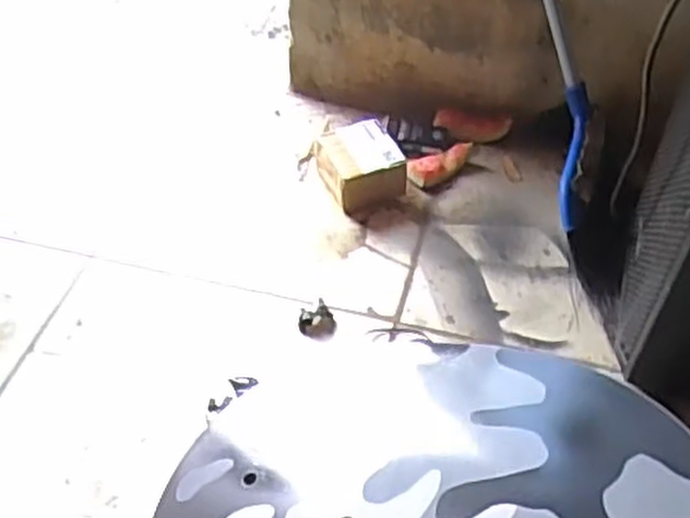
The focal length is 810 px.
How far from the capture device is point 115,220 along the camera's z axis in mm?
1093

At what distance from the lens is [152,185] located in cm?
115.0

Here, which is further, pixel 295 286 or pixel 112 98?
pixel 112 98

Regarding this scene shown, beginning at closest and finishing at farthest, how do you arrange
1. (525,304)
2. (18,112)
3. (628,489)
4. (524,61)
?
(628,489), (525,304), (524,61), (18,112)

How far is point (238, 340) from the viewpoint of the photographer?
95.6 centimetres

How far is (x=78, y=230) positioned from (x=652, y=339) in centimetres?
71.8

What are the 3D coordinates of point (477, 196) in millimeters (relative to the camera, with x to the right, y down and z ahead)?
(184, -87, 1126)

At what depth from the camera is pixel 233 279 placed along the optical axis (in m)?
1.022

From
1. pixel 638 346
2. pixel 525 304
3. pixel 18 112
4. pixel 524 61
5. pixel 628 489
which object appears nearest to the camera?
pixel 628 489

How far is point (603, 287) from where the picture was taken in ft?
3.288

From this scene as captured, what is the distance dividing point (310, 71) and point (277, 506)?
0.868 m

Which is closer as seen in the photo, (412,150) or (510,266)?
(510,266)

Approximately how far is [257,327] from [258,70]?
21.84 inches

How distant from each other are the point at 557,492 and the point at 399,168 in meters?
0.703

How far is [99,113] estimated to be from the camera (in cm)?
126.8

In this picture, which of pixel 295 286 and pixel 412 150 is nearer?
pixel 295 286

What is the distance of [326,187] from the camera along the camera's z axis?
111.6cm

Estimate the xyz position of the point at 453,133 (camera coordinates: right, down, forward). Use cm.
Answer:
(16.0, -18.4, 119.4)

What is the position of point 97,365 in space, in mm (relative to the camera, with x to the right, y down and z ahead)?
(-281, 121, 939)

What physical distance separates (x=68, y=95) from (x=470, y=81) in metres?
0.628

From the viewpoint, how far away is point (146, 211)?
110.8cm

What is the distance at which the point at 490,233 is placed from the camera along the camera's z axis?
108.1 cm

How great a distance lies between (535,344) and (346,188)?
0.321m
